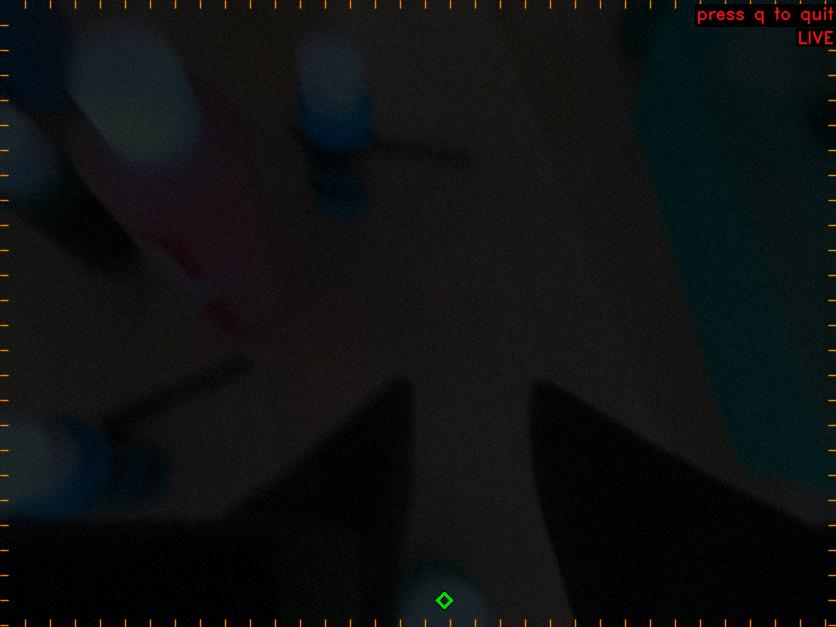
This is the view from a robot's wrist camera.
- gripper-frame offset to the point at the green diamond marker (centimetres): left by 0.5, down by 8.3 and forward by 2.9
